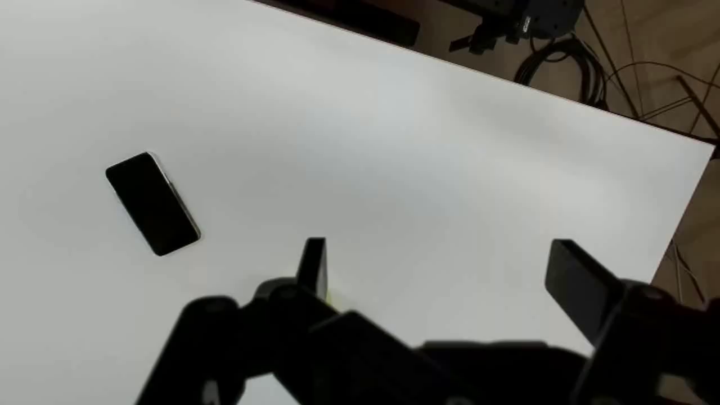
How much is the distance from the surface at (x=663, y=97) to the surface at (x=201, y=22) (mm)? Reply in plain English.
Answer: Measured in 3D, the distance from the surface at (x=663, y=97) to the surface at (x=201, y=22) is 1626 mm.
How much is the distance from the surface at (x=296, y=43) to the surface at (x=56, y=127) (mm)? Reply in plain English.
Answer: Measured in 3D, the distance from the surface at (x=296, y=43) to the surface at (x=56, y=127) is 345 mm.
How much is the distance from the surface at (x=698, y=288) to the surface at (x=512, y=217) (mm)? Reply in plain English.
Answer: Measured in 3D, the distance from the surface at (x=698, y=288) to the surface at (x=512, y=217) is 1546 mm.
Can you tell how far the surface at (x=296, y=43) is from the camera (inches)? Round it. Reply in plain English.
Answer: From the viewpoint of this photo, the surface at (x=296, y=43) is 23 in away.
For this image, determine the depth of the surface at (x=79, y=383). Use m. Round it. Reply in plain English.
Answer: The surface at (x=79, y=383) has a depth from the camera of 0.67 m.
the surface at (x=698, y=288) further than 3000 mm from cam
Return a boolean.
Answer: False
